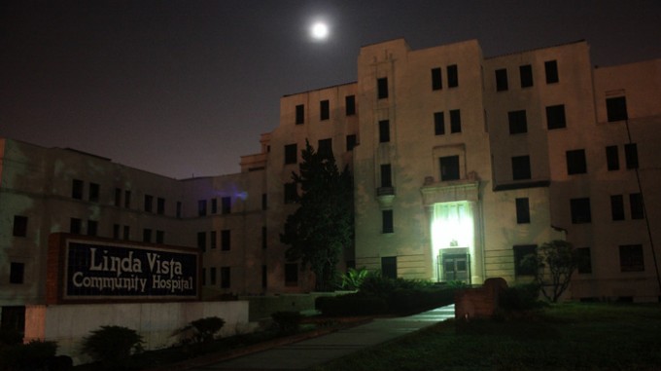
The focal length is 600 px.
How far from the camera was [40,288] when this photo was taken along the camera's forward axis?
146ft

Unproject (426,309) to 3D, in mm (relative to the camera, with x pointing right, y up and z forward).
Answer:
(4511, -5816, 28453)

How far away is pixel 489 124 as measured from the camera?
157ft

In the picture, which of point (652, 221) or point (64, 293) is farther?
point (652, 221)

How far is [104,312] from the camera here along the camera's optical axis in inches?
657

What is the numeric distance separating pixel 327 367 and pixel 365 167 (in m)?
38.2

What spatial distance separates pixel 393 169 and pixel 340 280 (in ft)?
31.9

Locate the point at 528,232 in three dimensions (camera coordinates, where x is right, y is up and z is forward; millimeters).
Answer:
(14125, -3332, 43125)

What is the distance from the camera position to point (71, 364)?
13.9 m

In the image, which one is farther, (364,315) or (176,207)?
(176,207)

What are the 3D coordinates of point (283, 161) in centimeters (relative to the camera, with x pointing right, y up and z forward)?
(-438, 226, 5612)

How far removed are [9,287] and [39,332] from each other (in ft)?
103

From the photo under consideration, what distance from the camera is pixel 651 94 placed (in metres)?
44.3

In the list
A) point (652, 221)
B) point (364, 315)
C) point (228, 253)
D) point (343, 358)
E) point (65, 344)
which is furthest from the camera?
point (228, 253)

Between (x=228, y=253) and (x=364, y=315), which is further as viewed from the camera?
(x=228, y=253)

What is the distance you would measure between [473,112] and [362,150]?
9.60 m

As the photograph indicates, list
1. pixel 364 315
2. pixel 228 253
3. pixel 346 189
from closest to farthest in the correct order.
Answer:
pixel 364 315 → pixel 346 189 → pixel 228 253

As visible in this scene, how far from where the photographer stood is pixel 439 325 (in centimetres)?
1898

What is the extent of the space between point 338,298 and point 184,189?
1539 inches

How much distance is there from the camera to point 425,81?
48.5 m

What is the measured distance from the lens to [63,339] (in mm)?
15305

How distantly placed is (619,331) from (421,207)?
29970 millimetres

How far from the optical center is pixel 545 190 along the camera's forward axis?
141 ft
